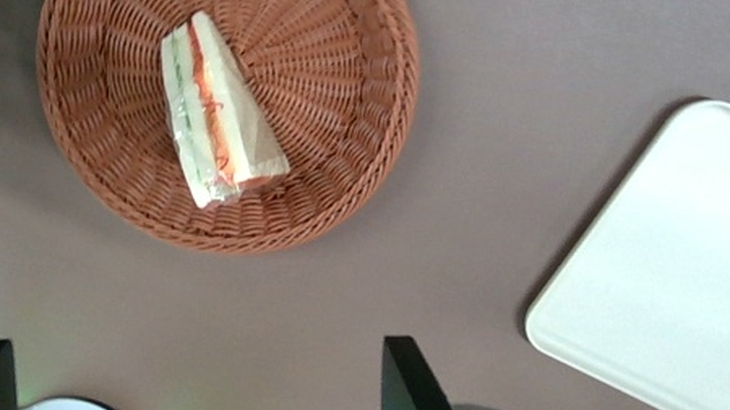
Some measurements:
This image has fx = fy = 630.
For a two-finger grasp, how wide is the sandwich? Use m. 0.064 meters
How much distance separates the camera from the sandwich? Use m. 0.431 meters
